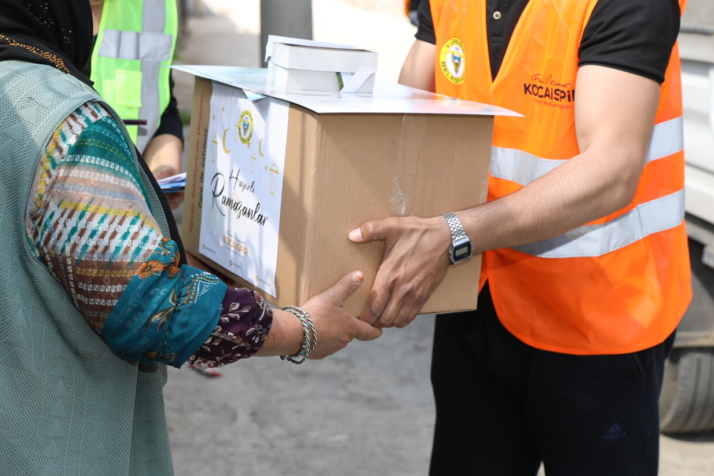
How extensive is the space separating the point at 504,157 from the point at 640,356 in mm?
459

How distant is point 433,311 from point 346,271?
23cm

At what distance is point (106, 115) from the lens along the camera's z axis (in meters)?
1.61

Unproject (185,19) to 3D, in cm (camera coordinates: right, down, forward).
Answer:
(-371, -472, 2599)

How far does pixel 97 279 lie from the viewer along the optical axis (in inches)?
61.2

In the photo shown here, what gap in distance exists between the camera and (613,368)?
2353 mm

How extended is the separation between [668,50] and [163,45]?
157 centimetres

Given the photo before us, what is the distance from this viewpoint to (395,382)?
16.7 ft

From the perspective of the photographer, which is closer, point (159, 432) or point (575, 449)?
point (159, 432)

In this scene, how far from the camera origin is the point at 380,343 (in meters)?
5.61

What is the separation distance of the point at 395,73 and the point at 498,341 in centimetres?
1411

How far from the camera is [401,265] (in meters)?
2.04

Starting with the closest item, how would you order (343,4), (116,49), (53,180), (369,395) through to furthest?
(53,180), (116,49), (369,395), (343,4)

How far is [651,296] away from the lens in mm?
2375

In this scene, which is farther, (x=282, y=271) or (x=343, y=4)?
(x=343, y=4)

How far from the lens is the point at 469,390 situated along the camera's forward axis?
8.36 ft

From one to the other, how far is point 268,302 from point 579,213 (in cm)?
59

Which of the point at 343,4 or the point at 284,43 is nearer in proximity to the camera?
the point at 284,43

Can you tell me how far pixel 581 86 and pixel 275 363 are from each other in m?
3.15

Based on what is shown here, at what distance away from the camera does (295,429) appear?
4.58m

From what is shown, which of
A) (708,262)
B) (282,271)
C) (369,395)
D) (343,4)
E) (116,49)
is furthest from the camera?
(343,4)

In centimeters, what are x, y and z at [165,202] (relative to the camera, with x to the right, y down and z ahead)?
(-28, -5, 179)

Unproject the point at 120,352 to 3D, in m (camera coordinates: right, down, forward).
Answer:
(-0.31, 0.15, 1.62)
